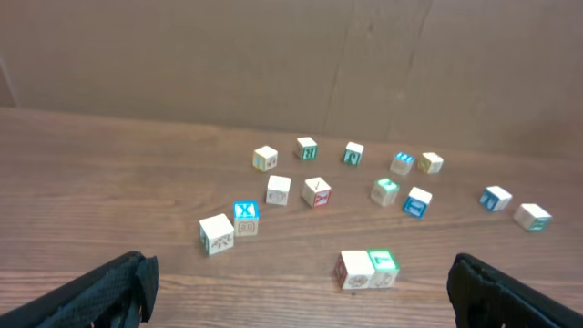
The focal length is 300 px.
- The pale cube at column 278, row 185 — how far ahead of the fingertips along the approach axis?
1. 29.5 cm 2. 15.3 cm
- 1
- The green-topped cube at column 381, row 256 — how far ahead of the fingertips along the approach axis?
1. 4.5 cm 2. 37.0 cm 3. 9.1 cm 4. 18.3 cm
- 4
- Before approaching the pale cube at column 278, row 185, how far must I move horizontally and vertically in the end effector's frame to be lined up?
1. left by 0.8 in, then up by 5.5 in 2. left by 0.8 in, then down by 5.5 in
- 2
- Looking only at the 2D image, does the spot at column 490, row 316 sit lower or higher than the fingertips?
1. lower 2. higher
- 1
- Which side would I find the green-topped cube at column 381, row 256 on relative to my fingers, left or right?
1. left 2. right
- 2
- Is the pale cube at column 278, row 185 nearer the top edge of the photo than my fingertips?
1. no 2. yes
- 2
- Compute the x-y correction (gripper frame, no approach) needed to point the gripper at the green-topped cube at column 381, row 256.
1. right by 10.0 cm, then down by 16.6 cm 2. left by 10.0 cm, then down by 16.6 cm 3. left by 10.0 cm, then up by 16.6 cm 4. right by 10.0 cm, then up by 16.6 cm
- 1
